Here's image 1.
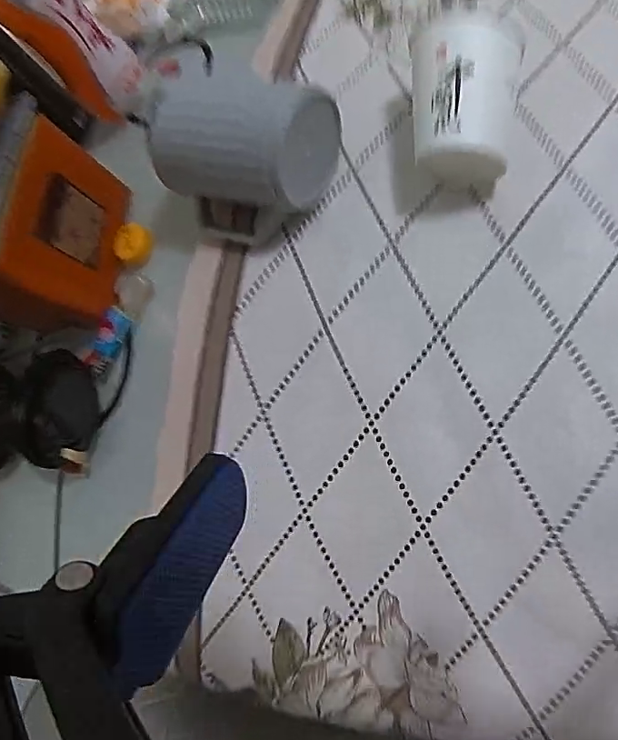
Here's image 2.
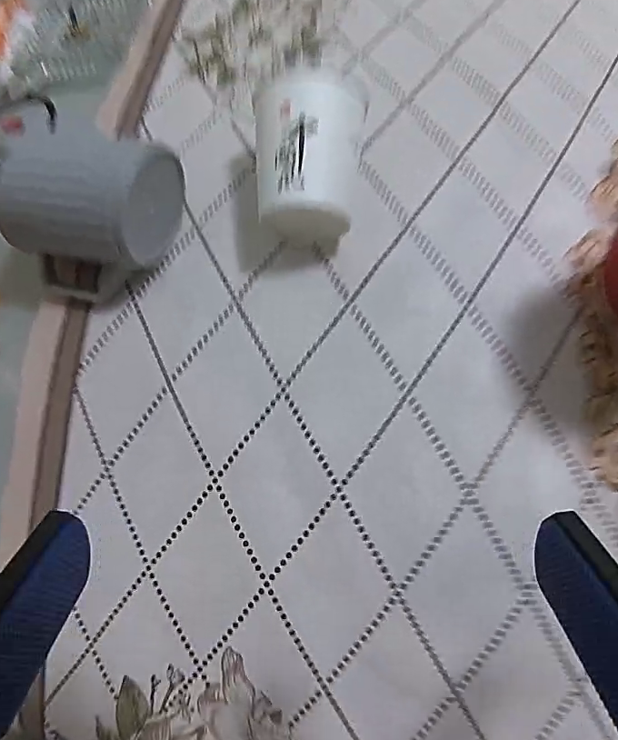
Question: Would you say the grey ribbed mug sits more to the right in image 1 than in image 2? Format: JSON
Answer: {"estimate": "yes"}

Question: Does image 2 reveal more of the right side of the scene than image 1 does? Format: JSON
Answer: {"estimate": "yes"}

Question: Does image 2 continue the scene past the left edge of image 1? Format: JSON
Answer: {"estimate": "no"}

